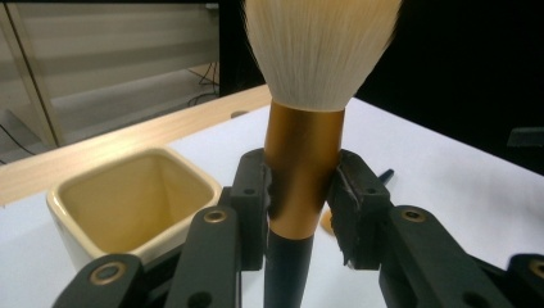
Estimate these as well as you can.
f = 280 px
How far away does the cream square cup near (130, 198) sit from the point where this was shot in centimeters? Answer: It's roughly 20.9 cm from the lens.
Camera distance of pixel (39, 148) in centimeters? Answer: About 126.4 cm.
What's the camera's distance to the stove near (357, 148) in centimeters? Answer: This photo doesn't show any stove.
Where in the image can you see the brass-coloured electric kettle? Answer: I can't spot any brass-coloured electric kettle.
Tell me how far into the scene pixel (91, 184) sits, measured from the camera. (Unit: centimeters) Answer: About 18.2 cm from the camera.
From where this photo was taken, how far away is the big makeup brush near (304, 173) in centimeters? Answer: Its depth is about 8.5 cm.
